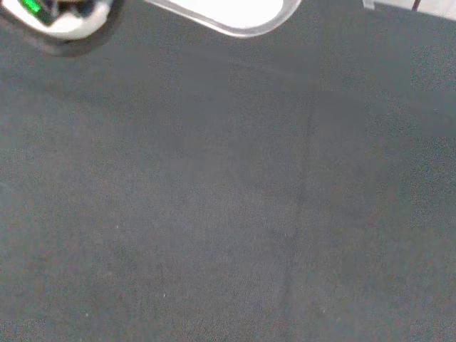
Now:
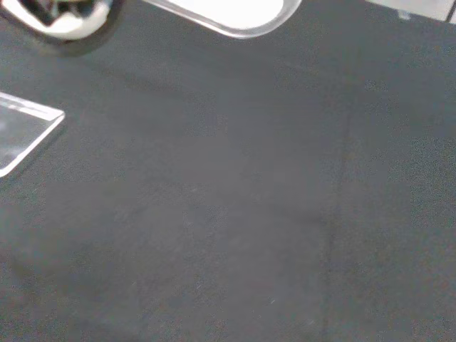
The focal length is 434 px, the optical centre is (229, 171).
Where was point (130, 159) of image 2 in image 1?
[33, 198]
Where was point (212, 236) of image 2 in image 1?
[135, 296]
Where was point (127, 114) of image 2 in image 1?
[36, 139]
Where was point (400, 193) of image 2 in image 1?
[368, 216]
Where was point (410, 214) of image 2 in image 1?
[380, 243]
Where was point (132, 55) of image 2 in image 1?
[49, 66]
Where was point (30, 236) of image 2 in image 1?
out of view
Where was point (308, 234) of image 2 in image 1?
[259, 279]
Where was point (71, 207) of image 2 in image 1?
out of view
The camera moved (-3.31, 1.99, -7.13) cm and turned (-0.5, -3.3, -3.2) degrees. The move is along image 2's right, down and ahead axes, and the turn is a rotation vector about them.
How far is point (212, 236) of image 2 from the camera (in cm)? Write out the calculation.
In image 1: (135, 296)
Lens distortion: small
With the camera's turn undone = (135, 296) rotated by (0.5, 3.3, 3.2) degrees = (154, 286)
Disparity in x = 154 − 212 = -58 px
Pixels from centre = 154 − 229 = -75 px
Depth = (focal length × move right − pixels from centre × move ahead) ÷ disparity = (434 × (-3.31) − (-75) × (-7.13)) ÷ (-58) = (-1436.54 − 534.75) ÷ (-58) = -1971.29 ÷ (-58) = 34.0 cm
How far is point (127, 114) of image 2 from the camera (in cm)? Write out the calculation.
In image 1: (36, 139)
Lens distortion: small
With the camera's turn undone = (36, 139) rotated by (0.5, 3.3, 3.2) degrees = (67, 126)
Disparity in x = 67 − 127 = -60 px
Pixels from centre = 67 − 229 = -162 px
Depth = (focal length × move right − pixels from centre × move ahead) ÷ disparity = (434 × (-3.31) − (-162) × (-7.13)) ÷ (-60) = (-1436.54 − 1155.06) ÷ (-60) = -2591.6 ÷ (-60) = 43.2 cm
